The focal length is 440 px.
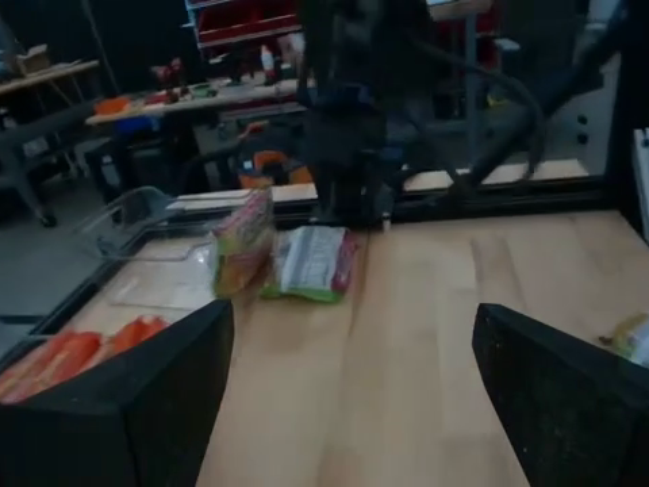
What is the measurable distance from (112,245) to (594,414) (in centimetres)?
76.1

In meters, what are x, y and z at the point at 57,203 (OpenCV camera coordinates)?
(-2.335, -0.349, 3.782)

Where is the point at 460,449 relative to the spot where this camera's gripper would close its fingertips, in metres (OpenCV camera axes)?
(0.097, 0.140, 0.229)

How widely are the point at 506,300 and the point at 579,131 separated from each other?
3138 mm

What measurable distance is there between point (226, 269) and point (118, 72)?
3924mm

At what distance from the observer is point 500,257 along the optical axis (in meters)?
0.54

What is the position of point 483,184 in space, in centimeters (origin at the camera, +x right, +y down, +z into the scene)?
(24.6, -9.1, 68.1)

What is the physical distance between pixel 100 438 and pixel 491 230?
60.8cm

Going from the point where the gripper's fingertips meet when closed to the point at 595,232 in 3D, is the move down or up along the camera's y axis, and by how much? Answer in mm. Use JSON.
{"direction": "up", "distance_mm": 35}

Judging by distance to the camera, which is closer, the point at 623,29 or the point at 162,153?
the point at 623,29

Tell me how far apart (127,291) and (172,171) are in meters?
2.50

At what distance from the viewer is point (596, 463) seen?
0.07m

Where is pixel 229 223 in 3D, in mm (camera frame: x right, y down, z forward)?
(-117, -24, 535)

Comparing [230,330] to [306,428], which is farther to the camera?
[306,428]

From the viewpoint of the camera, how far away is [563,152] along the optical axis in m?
2.81

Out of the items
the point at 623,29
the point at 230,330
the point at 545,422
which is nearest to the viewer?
the point at 545,422

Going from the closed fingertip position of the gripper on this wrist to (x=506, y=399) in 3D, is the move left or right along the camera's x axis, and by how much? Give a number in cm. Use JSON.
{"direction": "right", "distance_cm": 2.9}

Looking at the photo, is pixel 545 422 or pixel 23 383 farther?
pixel 23 383

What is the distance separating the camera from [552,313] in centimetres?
44.8

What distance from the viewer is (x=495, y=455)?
12.96 inches

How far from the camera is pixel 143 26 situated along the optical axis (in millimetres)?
3650

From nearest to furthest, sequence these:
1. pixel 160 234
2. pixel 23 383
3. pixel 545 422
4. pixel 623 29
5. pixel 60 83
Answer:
1. pixel 545 422
2. pixel 23 383
3. pixel 623 29
4. pixel 160 234
5. pixel 60 83

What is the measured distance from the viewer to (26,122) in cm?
349.2

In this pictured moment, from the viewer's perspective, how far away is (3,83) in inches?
127.37

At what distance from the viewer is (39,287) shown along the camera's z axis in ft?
8.33

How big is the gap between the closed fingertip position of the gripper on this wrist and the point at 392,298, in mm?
411

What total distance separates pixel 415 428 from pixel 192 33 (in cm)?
398.0
